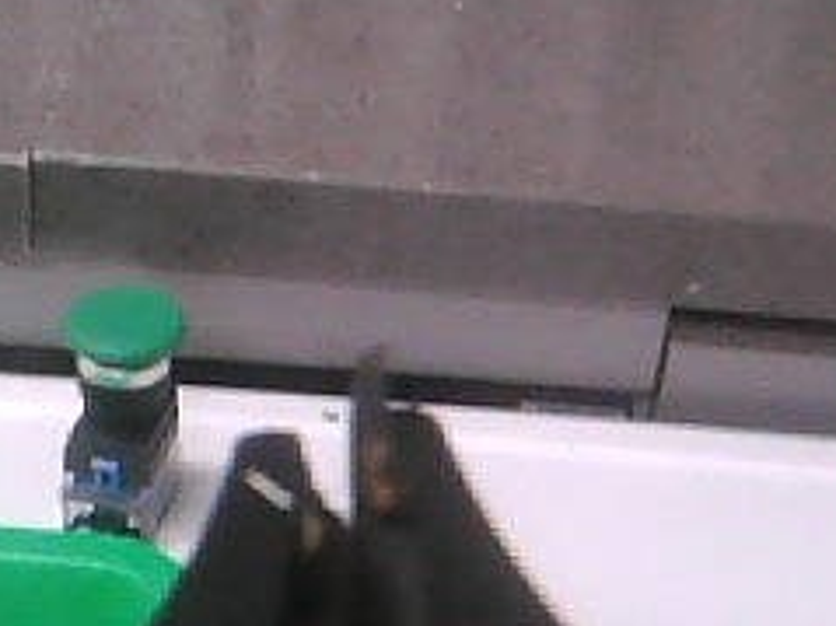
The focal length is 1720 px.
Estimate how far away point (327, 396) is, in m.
0.627
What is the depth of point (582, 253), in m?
0.585
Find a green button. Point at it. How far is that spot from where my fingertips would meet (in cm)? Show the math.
Where the fingertips would meet: pixel (355, 557), depth: about 11.7 cm
Green button: pixel (124, 326), depth: about 53.3 cm
Forward = object depth - fingertip depth = 53.3 - 11.7 = 41.6 cm
Right of the fingertips: about -6.1 cm
Down from the fingertips: about 4.3 cm
Total distance = sqrt(forward^2 + right^2 + down^2) = sqrt(41.6^2 + (-6.1)^2 + 4.3^2) = 42.3 cm
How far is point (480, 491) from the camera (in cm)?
58.4
